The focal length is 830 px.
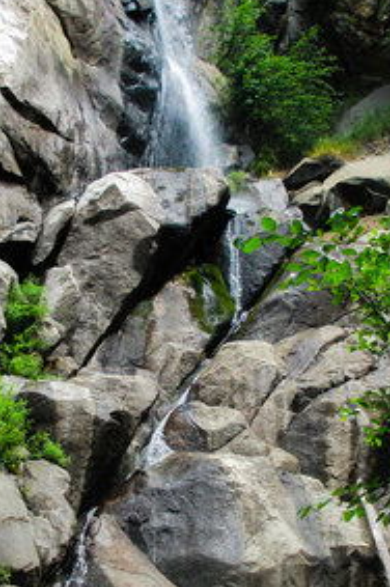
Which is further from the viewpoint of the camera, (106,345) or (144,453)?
(106,345)

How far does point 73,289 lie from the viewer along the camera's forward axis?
17.1 m

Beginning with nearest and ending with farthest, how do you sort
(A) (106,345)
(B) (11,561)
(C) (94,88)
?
(B) (11,561)
(A) (106,345)
(C) (94,88)

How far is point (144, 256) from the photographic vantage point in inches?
708

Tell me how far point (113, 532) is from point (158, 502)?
2.76ft

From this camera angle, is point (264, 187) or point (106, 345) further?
point (264, 187)

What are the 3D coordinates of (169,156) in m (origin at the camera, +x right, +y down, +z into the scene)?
(-0.76, -3.93, 24.64)

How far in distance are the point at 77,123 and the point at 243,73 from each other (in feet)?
27.5

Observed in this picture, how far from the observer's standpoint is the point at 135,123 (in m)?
23.1

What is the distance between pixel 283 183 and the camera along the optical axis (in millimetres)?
25459

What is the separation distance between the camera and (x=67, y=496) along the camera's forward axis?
40.7ft

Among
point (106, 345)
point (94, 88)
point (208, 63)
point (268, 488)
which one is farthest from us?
point (208, 63)

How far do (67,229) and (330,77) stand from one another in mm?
17657

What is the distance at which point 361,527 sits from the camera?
1296 cm

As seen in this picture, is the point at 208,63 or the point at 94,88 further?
the point at 208,63

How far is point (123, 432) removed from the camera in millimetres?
13655

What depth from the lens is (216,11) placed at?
30.5m

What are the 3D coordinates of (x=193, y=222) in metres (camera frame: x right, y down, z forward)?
(-0.03, -1.59, 19.31)

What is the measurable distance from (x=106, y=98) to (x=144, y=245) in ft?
20.1

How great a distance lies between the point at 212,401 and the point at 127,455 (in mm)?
2285

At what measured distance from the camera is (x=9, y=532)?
11.0 meters

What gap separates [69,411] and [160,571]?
2.99 m

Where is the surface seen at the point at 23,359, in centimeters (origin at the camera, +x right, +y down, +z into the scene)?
(-311, 121, 1494)
